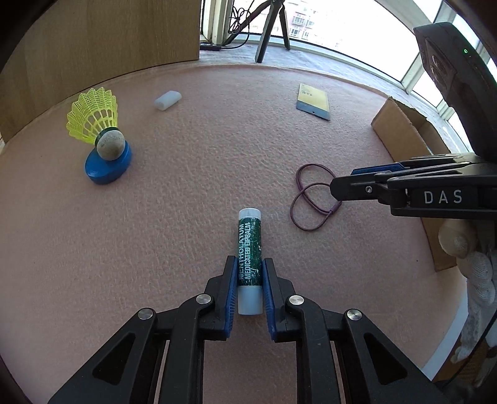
[request] If you convert top-origin pixel y to y-up coordinates using y' = height - y, which has the smaller y', the green lip balm stick at 249,216 or the yellow shuttlecock at 106,138?
[reply] The green lip balm stick
[request] To give the blue disc at 102,171 more sideways clearance from the green lip balm stick at 249,216, which way should the blue disc at 102,171 be slid in the image, right or left?
[reply] Left
[request] Would pulling the blue disc at 102,171 to the right bring it closer to the centre of the photo?
[reply] Yes
